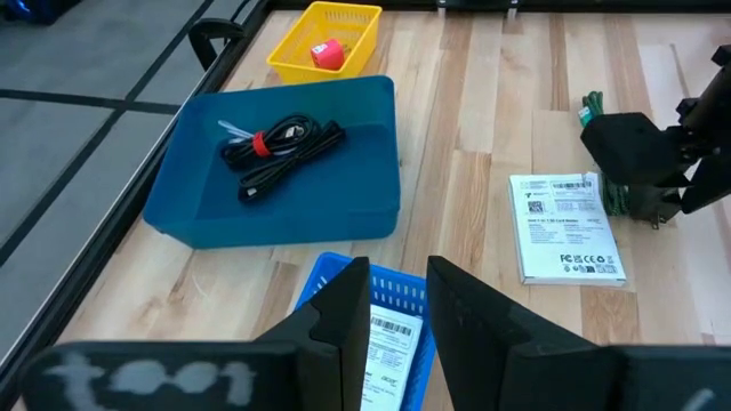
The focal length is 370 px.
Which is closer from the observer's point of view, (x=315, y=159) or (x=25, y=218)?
(x=315, y=159)

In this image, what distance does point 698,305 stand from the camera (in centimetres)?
31.7

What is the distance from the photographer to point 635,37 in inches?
20.33

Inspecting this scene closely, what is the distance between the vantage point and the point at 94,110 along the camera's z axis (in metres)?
2.050

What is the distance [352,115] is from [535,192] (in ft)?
0.775

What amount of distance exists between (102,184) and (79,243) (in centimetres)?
31.9

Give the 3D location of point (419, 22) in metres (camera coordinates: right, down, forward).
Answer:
(0.084, -0.306, 0.601)

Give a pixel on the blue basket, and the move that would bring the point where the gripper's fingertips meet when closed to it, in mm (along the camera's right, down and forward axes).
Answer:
[393,331], offset (10, 78, 186)

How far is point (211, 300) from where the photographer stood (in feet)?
1.229

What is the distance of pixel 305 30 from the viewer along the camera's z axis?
0.553 m

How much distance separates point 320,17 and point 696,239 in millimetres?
552

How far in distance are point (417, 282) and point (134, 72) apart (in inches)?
101.40

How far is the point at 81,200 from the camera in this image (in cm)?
167.1

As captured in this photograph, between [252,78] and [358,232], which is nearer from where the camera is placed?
[358,232]

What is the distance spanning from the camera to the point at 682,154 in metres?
0.272

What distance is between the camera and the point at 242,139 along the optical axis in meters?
0.464

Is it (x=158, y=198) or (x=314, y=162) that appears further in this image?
(x=314, y=162)

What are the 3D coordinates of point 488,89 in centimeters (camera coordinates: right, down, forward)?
(16.1, -16.1, 49.4)
